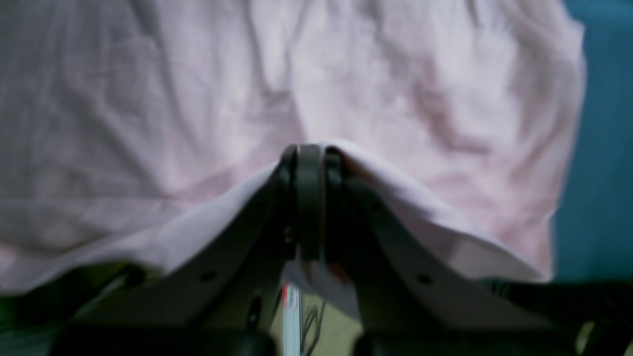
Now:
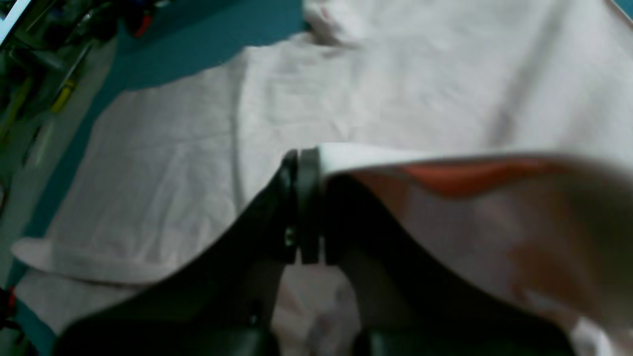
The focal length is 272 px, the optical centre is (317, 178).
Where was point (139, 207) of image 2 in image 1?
[42, 43]
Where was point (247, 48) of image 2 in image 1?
out of view
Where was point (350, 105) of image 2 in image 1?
out of view
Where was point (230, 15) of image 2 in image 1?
out of view
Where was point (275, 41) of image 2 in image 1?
out of view
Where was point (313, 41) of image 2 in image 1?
out of view
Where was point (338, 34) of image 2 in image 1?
out of view
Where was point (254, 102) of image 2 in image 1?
out of view
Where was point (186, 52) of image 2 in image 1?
out of view
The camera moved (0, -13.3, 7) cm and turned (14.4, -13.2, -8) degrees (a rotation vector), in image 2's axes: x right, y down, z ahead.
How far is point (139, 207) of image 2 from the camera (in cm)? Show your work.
Match in image 1: (42, 43)
Lens distortion: too large to triangulate
Depth by eye ≈ 31.4 cm
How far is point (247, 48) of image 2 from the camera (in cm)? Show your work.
Match in image 1: out of view, so can't triangulate
Depth by eye ≈ 35.8 cm
